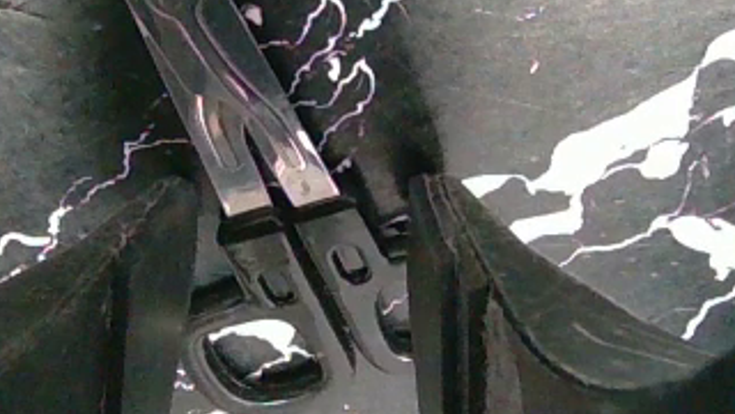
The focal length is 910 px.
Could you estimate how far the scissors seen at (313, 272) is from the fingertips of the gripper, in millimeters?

19

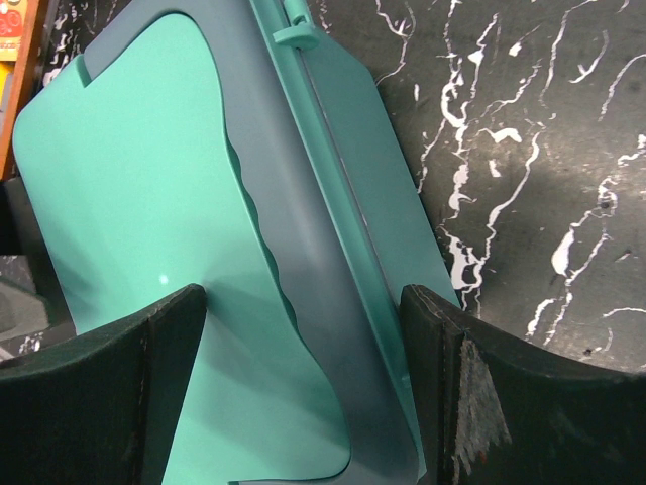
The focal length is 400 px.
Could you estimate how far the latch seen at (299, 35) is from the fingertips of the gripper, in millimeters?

87

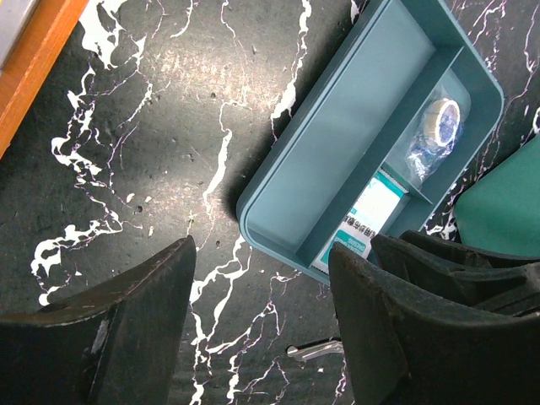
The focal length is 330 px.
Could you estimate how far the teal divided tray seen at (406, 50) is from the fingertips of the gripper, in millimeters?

209

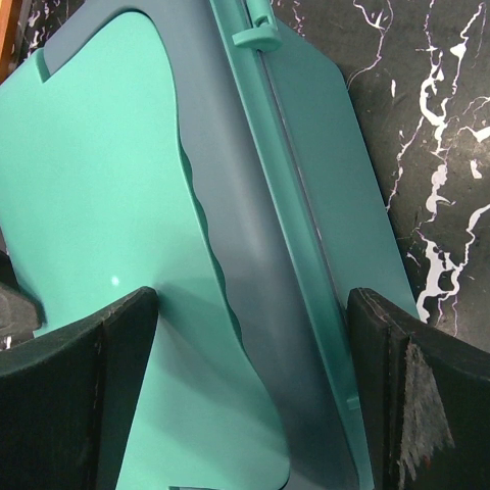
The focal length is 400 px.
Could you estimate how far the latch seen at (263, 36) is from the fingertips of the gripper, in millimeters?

89

